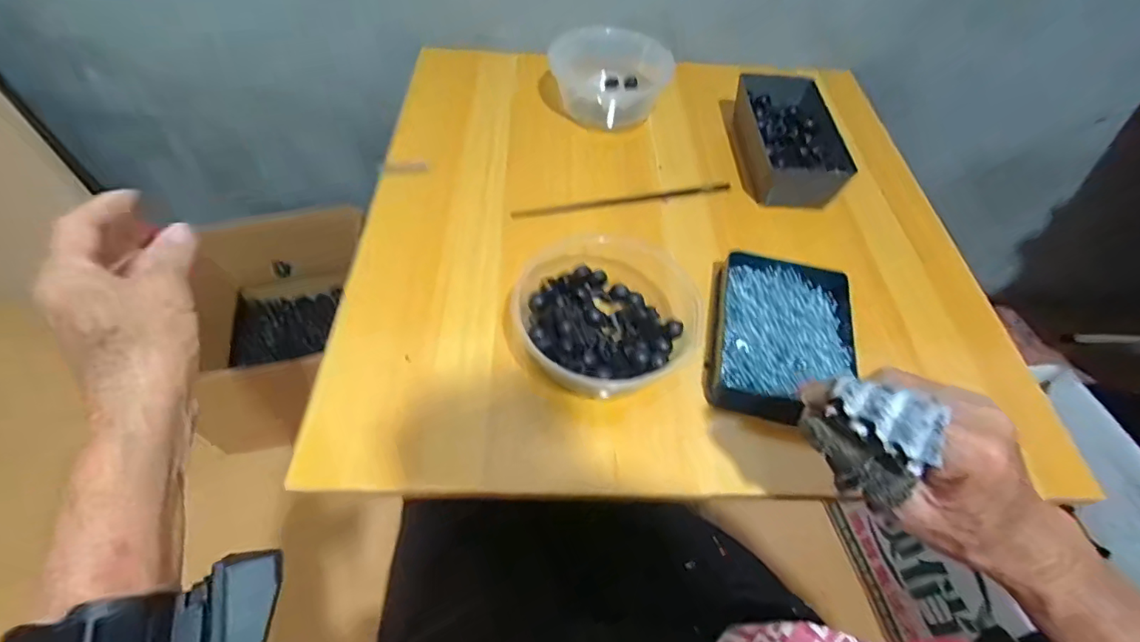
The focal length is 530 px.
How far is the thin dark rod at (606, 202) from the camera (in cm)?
55.2
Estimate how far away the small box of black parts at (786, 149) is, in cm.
58.7
